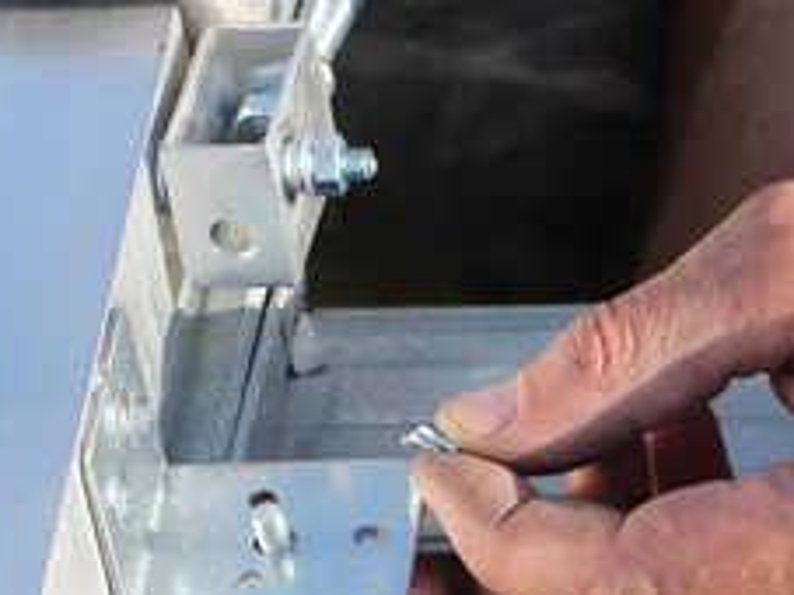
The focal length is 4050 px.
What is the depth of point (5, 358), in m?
0.670
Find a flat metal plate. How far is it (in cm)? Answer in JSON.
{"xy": [215, 526], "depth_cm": 71.2}
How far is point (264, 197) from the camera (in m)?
0.719
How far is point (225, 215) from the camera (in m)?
0.722
